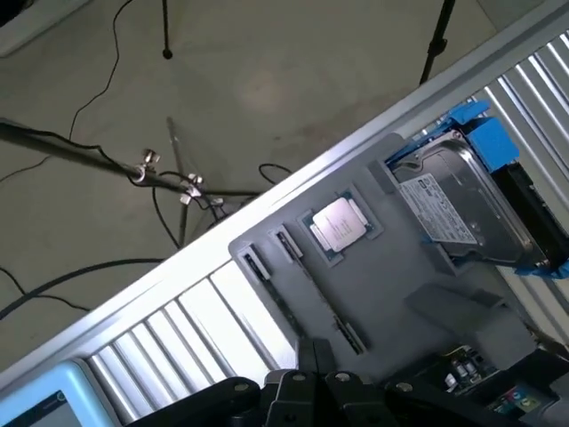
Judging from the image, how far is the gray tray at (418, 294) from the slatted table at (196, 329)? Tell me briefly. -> About 22.0 cm, straight-line.
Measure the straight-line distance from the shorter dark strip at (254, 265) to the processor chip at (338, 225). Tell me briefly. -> Straight line: 8.7 cm.
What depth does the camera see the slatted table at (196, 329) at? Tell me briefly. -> Close to 34.9 cm.
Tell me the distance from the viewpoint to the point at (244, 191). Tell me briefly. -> Somewhere near 114.0 cm.
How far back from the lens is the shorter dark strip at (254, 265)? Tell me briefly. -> Approximately 32.3 cm.
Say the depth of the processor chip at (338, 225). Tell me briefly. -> Estimated at 33.2 cm.
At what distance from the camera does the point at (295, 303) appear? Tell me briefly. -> It's 34.2 cm away.
